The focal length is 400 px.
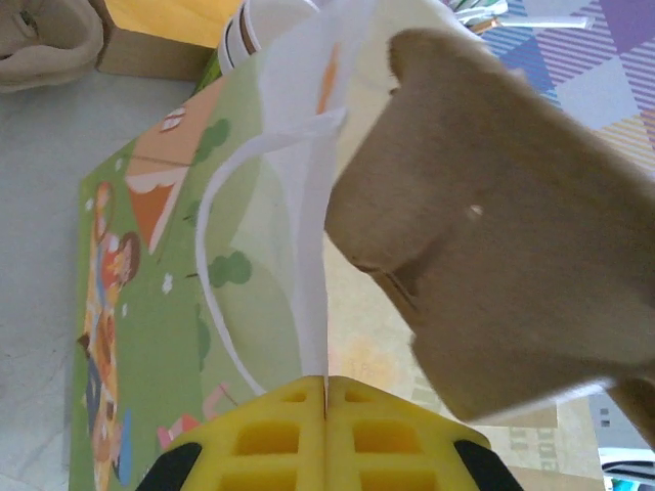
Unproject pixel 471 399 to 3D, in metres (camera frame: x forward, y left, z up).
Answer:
(0.085, -0.032, -0.032)

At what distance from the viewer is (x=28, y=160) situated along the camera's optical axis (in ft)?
0.956

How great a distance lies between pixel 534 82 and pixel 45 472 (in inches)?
30.72

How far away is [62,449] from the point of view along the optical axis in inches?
10.47

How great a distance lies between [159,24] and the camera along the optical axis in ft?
1.102

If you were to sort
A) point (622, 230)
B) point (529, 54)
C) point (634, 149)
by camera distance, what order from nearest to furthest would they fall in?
point (622, 230), point (634, 149), point (529, 54)

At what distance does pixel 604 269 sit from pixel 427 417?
0.125 feet

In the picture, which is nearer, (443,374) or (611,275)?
(611,275)

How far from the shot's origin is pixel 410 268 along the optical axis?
0.300 feet

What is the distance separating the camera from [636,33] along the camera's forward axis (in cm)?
55.5

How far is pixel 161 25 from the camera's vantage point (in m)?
0.337

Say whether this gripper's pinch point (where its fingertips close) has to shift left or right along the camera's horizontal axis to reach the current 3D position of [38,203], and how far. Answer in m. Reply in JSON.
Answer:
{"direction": "left", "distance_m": 0.207}

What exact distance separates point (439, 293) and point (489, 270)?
1.2 cm

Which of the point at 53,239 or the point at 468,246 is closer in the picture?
the point at 468,246

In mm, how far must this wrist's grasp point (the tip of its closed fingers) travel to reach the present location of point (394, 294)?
29

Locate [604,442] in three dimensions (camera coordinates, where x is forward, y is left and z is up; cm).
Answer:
(36.4, -25.8, -17.9)

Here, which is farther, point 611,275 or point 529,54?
point 529,54

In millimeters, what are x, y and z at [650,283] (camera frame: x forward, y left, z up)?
(60, -50, -6)

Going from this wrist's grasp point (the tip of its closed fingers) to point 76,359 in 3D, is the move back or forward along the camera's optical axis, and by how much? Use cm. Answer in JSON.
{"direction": "forward", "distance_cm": 17.6}

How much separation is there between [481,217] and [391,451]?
0.047 metres

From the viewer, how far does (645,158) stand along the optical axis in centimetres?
58.1

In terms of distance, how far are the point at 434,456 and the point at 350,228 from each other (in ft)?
0.193

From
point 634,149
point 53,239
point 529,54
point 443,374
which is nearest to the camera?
point 443,374

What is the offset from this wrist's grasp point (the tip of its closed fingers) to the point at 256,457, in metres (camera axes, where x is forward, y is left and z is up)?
(-0.034, 0.010, 0.004)

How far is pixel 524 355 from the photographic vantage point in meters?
0.075

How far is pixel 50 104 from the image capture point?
309 mm

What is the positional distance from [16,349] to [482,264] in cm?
30.3
